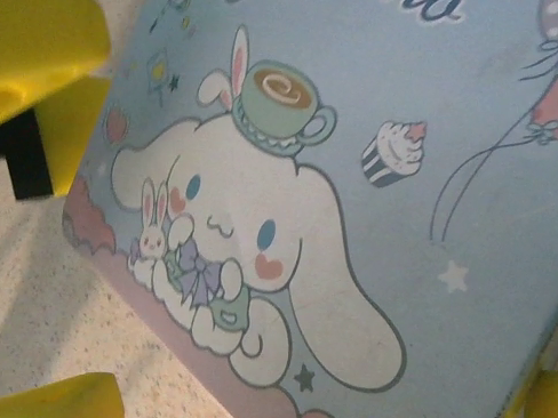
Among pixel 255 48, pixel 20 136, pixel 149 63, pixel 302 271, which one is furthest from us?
pixel 20 136

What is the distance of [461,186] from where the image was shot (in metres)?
0.081

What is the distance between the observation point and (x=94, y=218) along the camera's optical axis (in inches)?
6.33

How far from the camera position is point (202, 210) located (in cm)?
12.5

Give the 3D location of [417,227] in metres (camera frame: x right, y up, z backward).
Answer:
(0.027, -0.004, -0.085)

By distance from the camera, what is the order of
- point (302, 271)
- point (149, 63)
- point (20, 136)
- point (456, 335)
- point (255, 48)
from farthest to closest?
1. point (20, 136)
2. point (149, 63)
3. point (255, 48)
4. point (302, 271)
5. point (456, 335)

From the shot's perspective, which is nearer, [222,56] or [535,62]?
[535,62]

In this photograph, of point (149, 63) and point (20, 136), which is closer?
point (149, 63)

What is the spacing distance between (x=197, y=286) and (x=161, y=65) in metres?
0.076

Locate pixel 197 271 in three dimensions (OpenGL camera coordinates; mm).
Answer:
(-22, -17, -121)

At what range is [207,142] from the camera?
0.422 feet

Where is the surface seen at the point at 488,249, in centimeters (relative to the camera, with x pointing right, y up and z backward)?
(3.7, -0.7, -7.6)

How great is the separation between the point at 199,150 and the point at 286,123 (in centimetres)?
3.2

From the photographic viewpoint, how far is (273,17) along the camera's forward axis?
12.0 centimetres

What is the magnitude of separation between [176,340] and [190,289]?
0.015 m

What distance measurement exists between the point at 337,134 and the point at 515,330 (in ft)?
0.177

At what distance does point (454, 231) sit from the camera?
3.15 inches

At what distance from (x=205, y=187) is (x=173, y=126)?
27 mm

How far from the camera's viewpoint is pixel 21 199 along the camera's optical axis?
0.203 meters

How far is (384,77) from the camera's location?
0.095 metres

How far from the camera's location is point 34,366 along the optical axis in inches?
13.32

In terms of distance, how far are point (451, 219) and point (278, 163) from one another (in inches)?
1.77

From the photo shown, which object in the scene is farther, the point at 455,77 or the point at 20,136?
the point at 20,136
